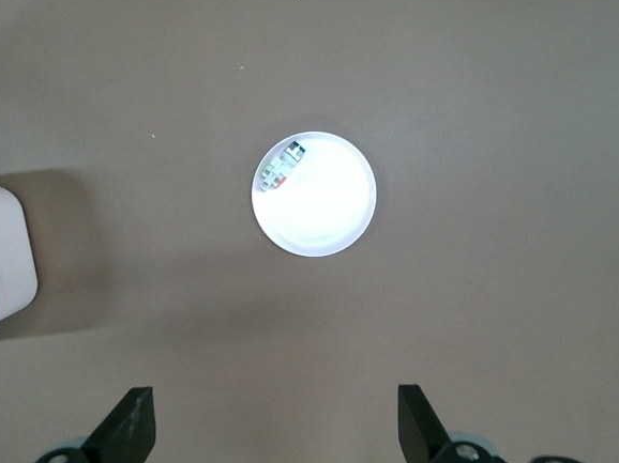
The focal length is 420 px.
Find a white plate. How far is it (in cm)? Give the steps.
Location: (318, 212)
Opposite edges: (313, 132), (313, 256)
Apparent size = 256 - 132 = 124 px
Real size: about 18.4 cm
Distance from the camera = focal length * real size / apparent size = 420 * 18.4 / 124 = 62.3 cm
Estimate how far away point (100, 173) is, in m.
0.632
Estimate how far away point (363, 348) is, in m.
0.661
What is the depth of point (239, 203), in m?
0.635
